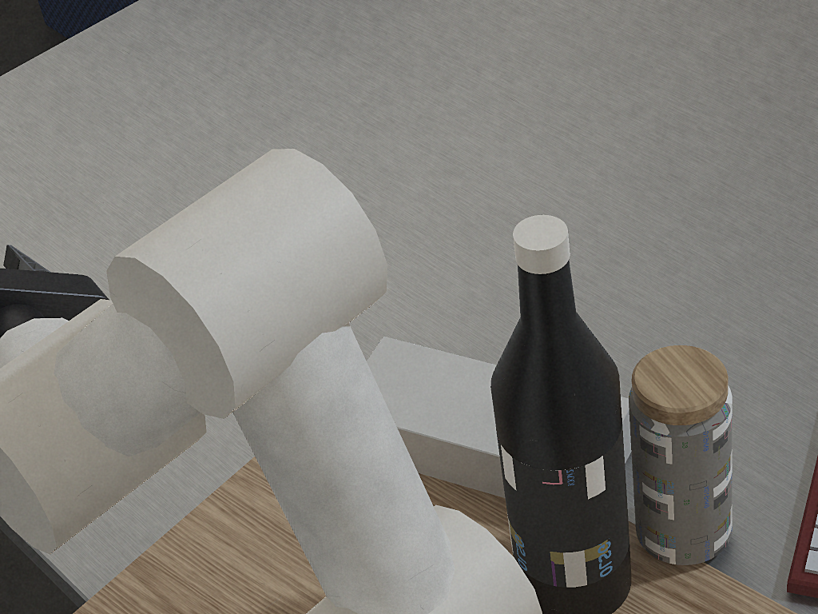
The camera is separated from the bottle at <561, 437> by 98.7cm.
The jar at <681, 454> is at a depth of 105.1cm.
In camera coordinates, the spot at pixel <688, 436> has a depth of 104.1cm.
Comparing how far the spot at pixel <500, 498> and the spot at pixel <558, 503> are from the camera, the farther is the spot at pixel <500, 498>.
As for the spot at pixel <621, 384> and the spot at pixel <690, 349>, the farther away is the spot at pixel <621, 384>.
